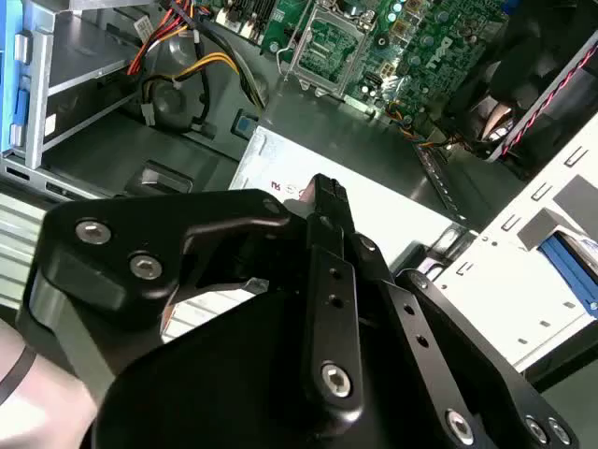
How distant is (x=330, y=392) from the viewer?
60 mm

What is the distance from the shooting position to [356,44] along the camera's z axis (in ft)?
0.97

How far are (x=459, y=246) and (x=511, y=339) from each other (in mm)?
369

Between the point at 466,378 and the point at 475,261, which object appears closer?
the point at 466,378

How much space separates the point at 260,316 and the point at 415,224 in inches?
6.46

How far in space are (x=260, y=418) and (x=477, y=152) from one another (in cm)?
19.9

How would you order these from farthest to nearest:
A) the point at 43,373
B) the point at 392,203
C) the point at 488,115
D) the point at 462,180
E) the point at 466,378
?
the point at 43,373, the point at 462,180, the point at 488,115, the point at 392,203, the point at 466,378

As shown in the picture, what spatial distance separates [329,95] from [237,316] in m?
0.27

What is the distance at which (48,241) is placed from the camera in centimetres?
6.8

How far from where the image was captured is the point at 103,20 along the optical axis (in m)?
0.30

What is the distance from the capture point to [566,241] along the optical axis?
343 millimetres

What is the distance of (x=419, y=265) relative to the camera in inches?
9.10

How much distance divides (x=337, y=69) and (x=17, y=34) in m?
0.22

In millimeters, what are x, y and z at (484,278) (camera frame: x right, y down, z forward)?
(227, 68, 447)

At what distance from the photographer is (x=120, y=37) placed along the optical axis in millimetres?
306

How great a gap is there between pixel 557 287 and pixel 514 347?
11.4 cm

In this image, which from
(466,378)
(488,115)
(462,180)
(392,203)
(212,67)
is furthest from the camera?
(212,67)

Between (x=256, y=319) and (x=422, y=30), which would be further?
(x=422, y=30)

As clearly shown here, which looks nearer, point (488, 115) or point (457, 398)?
point (457, 398)

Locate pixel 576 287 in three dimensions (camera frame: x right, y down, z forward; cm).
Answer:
(23.9, 5.6, 31.3)

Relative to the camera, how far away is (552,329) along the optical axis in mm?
487

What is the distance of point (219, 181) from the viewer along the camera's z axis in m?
0.33

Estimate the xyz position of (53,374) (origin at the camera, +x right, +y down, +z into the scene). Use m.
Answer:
(-0.265, 0.165, 0.396)
